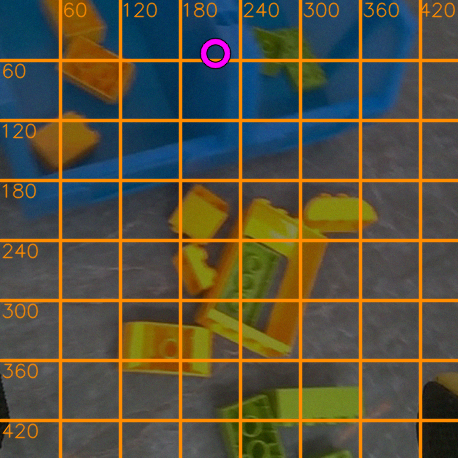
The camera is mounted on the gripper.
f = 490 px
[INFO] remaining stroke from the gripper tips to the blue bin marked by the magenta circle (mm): 263
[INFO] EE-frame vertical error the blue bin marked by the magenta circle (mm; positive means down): -29
